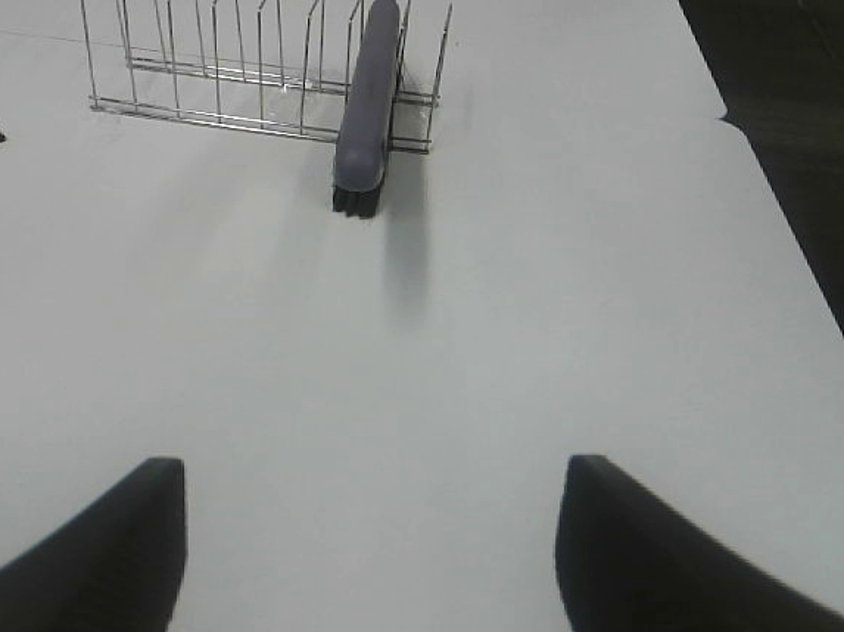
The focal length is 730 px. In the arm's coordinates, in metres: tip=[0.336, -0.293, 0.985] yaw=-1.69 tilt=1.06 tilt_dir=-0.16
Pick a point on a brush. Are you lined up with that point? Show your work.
Brush: at (368, 106)
Spot straight below the gripper: below the image
Error right in the image ~ 0.017 m
Error up in the image ~ 0.349 m
Image right, in the arm's axes = (cos(yaw), sin(yaw)) = (cos(-1.69), sin(-1.69)) = (-0.119, -0.993)
Image up, in the arm's axes = (-sin(yaw), cos(yaw)) = (0.993, -0.119)
Move = error right * image right + error up * image up = 0.017 * (-0.119, -0.993) + 0.349 * (0.993, -0.119) = (0.345, -0.058) m
New position = tip + move = (0.336, -0.293) + (0.345, -0.058) = (0.681, -0.351) m
Length of the move = sqrt(0.345**2 + (-0.058)**2) = 0.350 m
Lined up (within 0.02 m)? 0.350 >= 0.02, so no
